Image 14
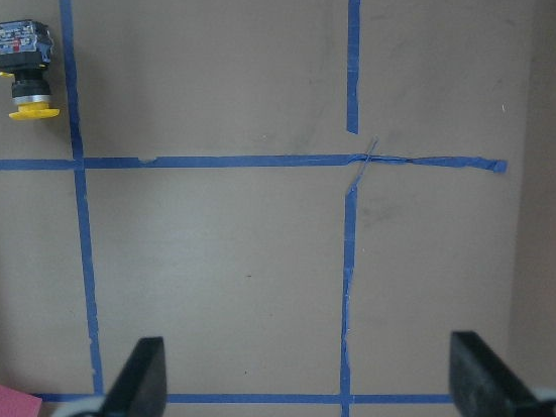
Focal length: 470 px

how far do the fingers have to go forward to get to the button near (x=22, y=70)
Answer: 22.4 centimeters.
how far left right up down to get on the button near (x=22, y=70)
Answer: Left: 21.1 centimeters, up: 12.0 centimeters.
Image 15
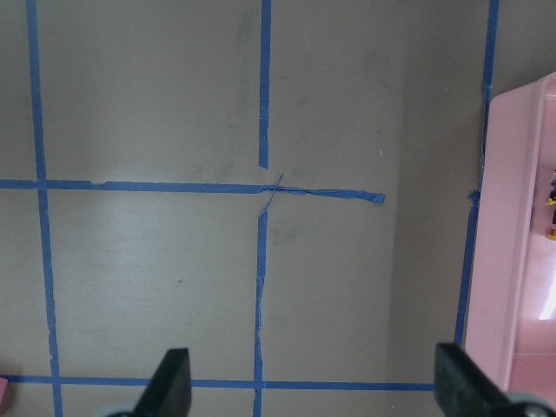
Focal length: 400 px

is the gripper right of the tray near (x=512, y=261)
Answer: Nope.
